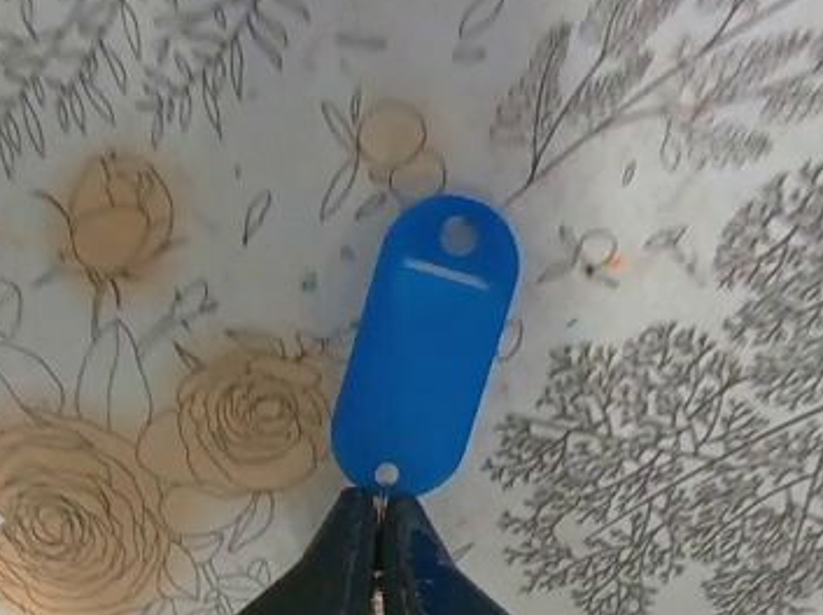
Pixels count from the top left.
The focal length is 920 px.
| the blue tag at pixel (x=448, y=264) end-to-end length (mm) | 48 |
